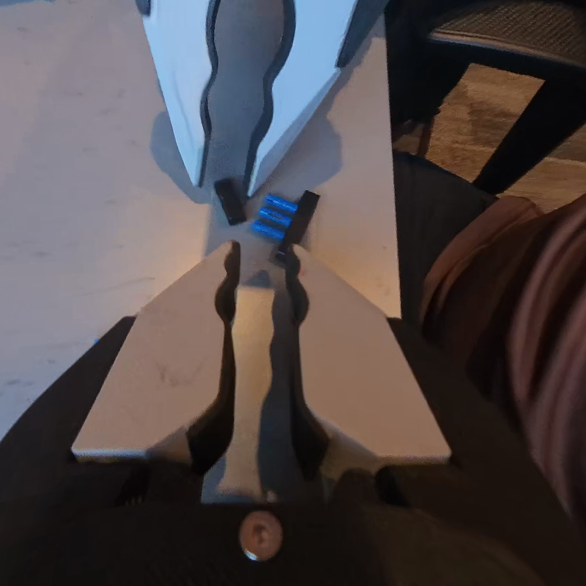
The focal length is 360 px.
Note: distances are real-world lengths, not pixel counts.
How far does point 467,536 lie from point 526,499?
0.013m

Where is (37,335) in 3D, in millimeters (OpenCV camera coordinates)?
(-105, 17, 141)

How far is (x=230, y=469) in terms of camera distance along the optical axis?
14.4 cm

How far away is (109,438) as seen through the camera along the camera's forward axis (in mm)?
64

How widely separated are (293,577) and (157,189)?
0.161 m

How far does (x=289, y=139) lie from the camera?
0.494 ft

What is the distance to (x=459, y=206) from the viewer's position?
315 millimetres

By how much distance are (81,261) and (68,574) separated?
13.4 cm

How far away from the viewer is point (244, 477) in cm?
14.5

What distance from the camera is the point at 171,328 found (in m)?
0.089

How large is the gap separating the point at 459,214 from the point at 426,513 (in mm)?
296

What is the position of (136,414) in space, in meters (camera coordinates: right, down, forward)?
(-0.031, 0.023, 0.069)

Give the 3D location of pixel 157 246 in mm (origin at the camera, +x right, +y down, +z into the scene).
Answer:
(-63, -22, 161)

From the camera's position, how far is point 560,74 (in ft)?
0.824

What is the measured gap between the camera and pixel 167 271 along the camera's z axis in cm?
15.9

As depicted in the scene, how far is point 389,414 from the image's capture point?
0.240 feet

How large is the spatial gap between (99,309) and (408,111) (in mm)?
1075

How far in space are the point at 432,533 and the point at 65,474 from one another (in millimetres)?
57
